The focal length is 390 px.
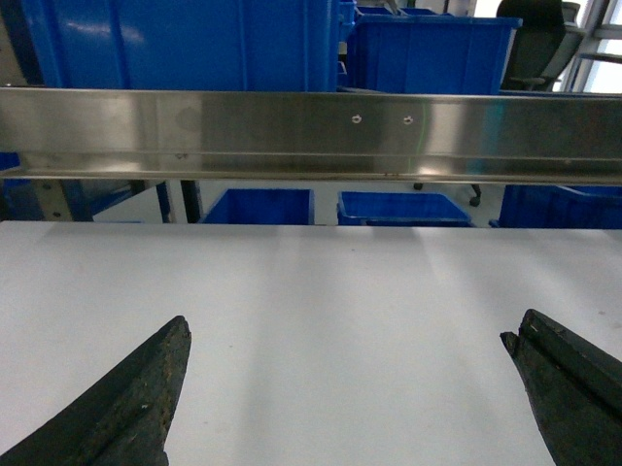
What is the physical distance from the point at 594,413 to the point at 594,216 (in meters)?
0.900

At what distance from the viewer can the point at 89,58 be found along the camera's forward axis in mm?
420

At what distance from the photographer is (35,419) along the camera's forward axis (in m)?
0.293

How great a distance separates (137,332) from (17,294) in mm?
159

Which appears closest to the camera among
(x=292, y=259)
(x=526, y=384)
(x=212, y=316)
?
(x=526, y=384)

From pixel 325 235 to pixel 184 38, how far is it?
282 millimetres

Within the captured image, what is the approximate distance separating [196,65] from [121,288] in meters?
0.256

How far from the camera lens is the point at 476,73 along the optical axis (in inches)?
35.47

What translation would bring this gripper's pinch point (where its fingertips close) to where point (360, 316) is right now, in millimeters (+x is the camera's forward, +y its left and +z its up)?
(294, -31, -53)

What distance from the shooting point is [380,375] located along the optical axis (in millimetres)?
332

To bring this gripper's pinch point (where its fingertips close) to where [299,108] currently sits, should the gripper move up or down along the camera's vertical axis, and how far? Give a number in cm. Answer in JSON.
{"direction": "up", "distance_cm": 16.7}

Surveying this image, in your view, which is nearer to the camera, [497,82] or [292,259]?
[292,259]

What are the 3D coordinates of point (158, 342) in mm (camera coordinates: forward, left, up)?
(85, 35, -22)

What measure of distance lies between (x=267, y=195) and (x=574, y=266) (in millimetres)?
1157

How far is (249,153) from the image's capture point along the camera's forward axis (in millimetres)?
450

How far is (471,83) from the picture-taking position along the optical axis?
0.912m

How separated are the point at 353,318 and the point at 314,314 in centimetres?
3.9

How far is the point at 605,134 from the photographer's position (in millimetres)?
452

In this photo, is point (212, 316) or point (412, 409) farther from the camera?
point (212, 316)

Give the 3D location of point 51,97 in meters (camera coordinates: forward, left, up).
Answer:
(0.419, 0.288, 0.155)

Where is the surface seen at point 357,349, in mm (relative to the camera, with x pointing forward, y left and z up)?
(357, -33, -99)

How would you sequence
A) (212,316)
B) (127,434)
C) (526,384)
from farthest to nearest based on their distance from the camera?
(212,316)
(526,384)
(127,434)

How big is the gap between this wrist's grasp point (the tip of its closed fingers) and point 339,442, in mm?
218

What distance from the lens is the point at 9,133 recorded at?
17.24 inches

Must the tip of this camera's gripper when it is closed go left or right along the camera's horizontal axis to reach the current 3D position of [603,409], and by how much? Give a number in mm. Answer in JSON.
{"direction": "right", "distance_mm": 45}

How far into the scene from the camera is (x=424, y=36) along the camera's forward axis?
865 mm

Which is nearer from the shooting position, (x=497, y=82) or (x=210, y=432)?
(x=210, y=432)
